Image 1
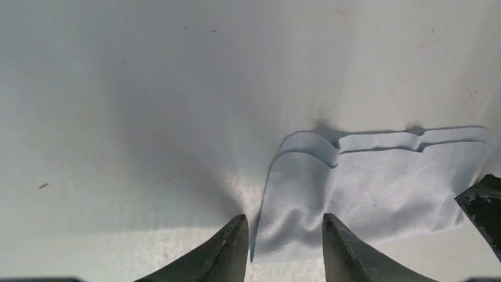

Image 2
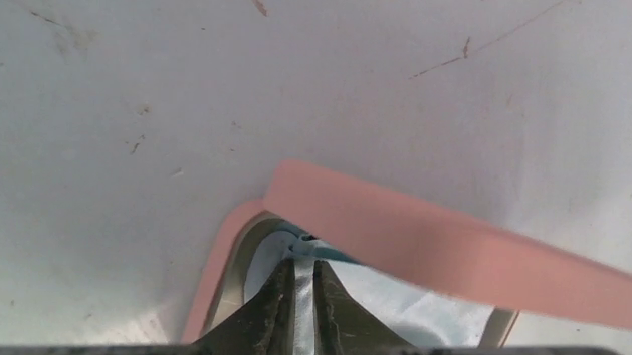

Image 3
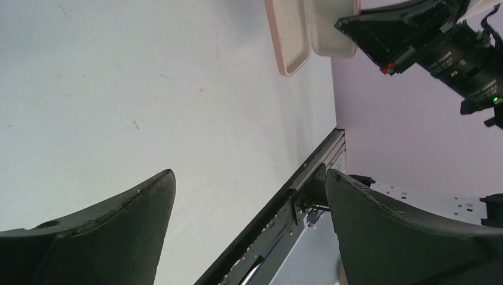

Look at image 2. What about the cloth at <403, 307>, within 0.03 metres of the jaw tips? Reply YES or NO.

NO.

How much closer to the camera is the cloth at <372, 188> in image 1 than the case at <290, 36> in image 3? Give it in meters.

0.181 metres.

